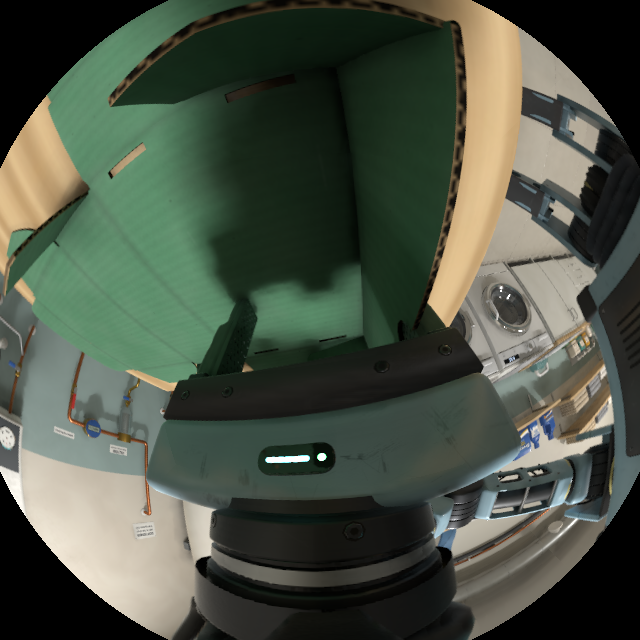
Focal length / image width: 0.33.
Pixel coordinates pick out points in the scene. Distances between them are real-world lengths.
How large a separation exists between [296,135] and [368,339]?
167 mm

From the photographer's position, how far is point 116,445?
678 mm

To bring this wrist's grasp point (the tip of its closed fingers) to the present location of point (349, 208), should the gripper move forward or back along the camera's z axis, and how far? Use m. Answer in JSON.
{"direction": "back", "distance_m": 0.049}

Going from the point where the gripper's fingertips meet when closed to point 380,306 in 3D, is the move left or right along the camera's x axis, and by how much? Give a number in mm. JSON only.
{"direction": "right", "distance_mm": 40}

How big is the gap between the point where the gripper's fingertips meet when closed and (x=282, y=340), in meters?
0.076

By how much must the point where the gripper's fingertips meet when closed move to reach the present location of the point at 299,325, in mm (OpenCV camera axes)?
(-13, 24, 38)

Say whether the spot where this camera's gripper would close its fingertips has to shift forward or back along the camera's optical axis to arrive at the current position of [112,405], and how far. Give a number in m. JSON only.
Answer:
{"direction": "forward", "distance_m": 0.611}

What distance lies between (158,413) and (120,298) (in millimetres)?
1572

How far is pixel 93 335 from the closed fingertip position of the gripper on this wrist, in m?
0.271

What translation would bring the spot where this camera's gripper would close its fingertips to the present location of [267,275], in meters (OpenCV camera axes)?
(-0.029, -0.010, -0.016)

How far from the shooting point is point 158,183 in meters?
0.069

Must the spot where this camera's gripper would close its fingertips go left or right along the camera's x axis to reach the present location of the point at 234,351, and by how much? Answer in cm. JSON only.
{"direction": "left", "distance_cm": 4.4}

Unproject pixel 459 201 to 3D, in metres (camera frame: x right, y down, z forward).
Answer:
(0.089, -0.075, 0.101)

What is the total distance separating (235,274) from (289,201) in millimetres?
61

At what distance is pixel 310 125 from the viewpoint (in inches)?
2.52

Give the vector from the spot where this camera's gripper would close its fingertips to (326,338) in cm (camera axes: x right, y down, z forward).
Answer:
(1.2, 3.8, 6.4)

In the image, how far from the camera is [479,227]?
0.117m

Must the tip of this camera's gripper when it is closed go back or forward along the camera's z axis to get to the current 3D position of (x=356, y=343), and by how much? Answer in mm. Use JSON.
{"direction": "forward", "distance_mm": 62}

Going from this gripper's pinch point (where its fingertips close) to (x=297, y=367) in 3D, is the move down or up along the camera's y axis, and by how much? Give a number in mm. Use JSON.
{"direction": "down", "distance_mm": 34}

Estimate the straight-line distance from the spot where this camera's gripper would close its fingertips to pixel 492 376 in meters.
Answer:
1.347
